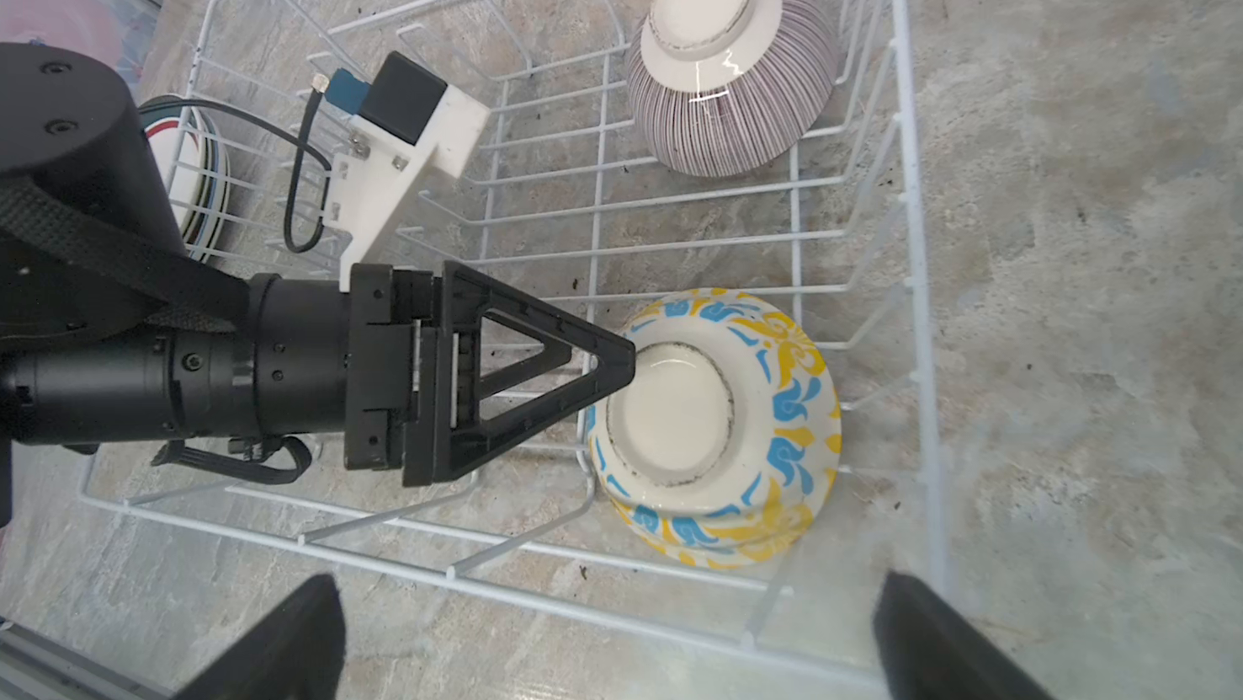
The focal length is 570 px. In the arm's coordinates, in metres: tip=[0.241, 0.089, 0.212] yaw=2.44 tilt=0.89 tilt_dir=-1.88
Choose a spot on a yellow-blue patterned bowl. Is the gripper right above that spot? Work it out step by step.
Yellow-blue patterned bowl: pixel (780, 463)
Where the gripper would land: (767, 541)
Offset right in the image ≈ 0.010 m
Offset up in the image ≈ 0.027 m
Image right, in the arm's axes = (cos(yaw), sin(yaw)) = (cos(2.44), sin(2.44)) = (-0.764, 0.645)
Image up, in the arm's axes = (-sin(yaw), cos(yaw)) = (-0.645, -0.764)
Move = offset right * image right + offset up * image up = 0.010 * (-0.764, 0.645) + 0.027 * (-0.645, -0.764) = (-0.025, -0.014) m
New position = tip + move = (0.241, 0.089) + (-0.025, -0.014) = (0.216, 0.075) m
Distance to move = sqrt((-0.025)^2 + (-0.014)^2) = 0.029 m
Lined up (within 0.02 m)? 0.029 >= 0.02, so no
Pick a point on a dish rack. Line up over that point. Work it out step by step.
Dish rack: pixel (566, 214)
Where the gripper would land: (767, 541)
Offset right in the image ≈ -0.119 m
Offset up in the image ≈ 0.178 m
Image right, in the arm's axes = (cos(yaw), sin(yaw)) = (cos(2.44), sin(2.44)) = (-0.764, 0.645)
Image up, in the arm's axes = (-sin(yaw), cos(yaw)) = (-0.645, -0.764)
Move = offset right * image right + offset up * image up = -0.119 * (-0.764, 0.645) + 0.178 * (-0.645, -0.764) = (-0.024, -0.213) m
New position = tip + move = (0.241, 0.089) + (-0.024, -0.213) = (0.217, -0.124) m
Distance to move = sqrt((-0.024)^2 + (-0.213)^2) = 0.214 m
Lined up before the move (within 0.02 m)? 0.214 >= 0.02, so no
